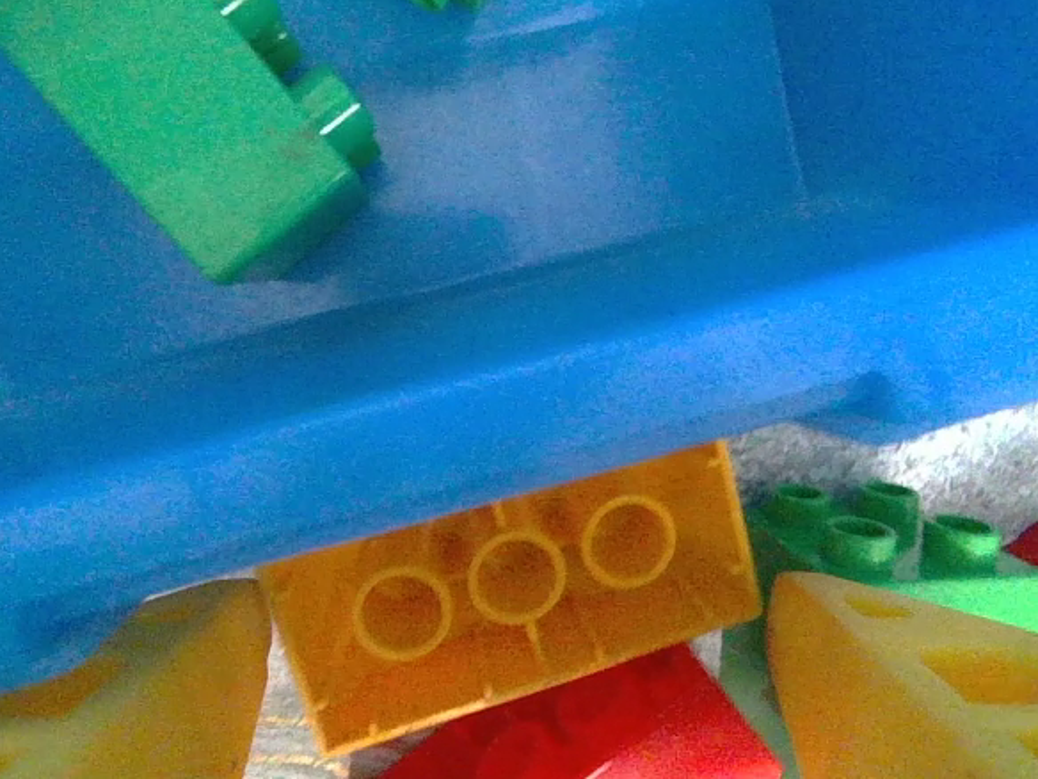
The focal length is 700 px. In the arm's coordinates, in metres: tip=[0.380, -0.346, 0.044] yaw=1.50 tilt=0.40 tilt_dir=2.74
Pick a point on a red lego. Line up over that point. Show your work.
Red lego: at (649, 717)
Spot straight below the gripper: (516, 615)
Offset right in the picture ≈ 0.017 m
Offset up in the picture ≈ -0.012 m
Picture right, in the arm's axes = (cos(yaw), sin(yaw)) = (cos(1.50), sin(1.50)) = (0.071, 0.997)
Picture up, in the arm's axes = (-sin(yaw), cos(yaw)) = (-0.997, 0.071)
Move = offset right × picture right + offset up × picture up = 0.017 × (0.071, 0.997) + (-0.012) × (-0.997, 0.071) = (0.013, 0.016) m
Target = tip + move = (0.380, -0.346) + (0.013, 0.016) = (0.393, -0.330) m
Distance to move = √(0.013² + 0.016²) = 0.021 m
Lined up before the move (within 0.02 m)? 0.021 ≥ 0.02, so no
